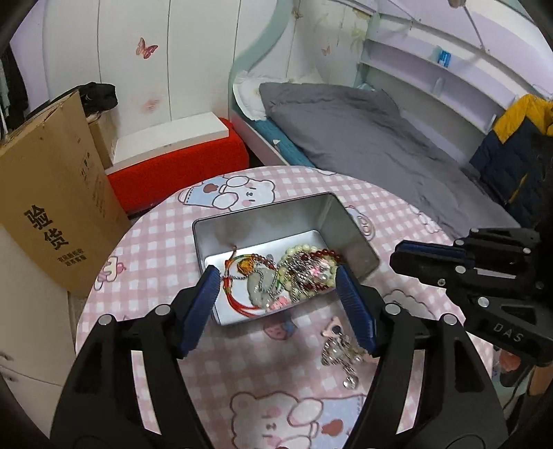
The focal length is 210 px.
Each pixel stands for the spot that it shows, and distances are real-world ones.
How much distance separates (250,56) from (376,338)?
4.562ft

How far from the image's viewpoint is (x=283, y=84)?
3.434 ft

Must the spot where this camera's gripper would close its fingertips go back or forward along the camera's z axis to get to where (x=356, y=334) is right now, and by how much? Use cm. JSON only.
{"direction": "back", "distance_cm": 5.4}

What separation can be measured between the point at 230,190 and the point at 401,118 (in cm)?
152.6

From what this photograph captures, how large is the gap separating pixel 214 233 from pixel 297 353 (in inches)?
5.42

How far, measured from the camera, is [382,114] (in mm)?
1173

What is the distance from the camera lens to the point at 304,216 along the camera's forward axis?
0.752 feet

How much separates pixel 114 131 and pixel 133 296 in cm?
117.1

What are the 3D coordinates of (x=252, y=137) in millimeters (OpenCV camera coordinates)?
(-137, -402, 1089)

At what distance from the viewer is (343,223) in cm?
21.0

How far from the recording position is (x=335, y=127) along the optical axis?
92.9 centimetres

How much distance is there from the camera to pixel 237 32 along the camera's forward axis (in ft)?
2.89

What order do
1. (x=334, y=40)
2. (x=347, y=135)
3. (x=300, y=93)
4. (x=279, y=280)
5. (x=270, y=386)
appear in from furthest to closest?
(x=334, y=40)
(x=300, y=93)
(x=347, y=135)
(x=279, y=280)
(x=270, y=386)

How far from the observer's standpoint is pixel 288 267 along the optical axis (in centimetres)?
21.9

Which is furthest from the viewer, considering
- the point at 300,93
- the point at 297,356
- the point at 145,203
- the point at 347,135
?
the point at 300,93

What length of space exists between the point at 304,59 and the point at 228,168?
947 mm

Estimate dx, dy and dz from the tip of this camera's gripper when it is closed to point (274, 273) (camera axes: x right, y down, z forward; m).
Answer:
(-0.003, 0.028, 0.085)

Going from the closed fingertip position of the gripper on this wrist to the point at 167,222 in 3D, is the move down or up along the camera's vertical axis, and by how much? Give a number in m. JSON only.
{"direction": "up", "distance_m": 0.023}

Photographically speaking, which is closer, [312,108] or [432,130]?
[312,108]

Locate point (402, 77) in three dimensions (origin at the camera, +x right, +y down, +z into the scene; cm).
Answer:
(94.3, -102.5, 117.3)

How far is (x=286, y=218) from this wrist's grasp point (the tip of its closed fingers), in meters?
0.10

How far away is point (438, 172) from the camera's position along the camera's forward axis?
0.81 metres

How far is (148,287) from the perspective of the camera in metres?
0.19

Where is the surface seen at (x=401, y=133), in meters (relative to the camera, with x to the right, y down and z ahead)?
(0.714, -0.461, 1.027)

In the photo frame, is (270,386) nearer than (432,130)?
Yes

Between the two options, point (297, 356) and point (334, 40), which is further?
point (334, 40)

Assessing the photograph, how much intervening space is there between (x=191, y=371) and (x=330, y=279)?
16.8 centimetres
